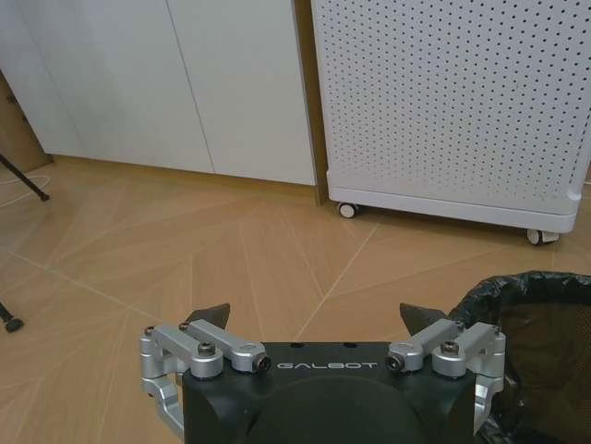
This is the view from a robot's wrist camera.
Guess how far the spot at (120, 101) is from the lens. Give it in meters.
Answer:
about 1.321m
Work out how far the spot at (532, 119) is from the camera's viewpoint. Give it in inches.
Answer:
about 26.4in
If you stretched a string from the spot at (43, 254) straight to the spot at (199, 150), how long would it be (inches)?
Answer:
about 23.0in
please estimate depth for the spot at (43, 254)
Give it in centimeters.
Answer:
about 111.4cm
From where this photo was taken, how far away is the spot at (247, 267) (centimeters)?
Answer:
about 90.1cm
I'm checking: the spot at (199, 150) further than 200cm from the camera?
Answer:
no
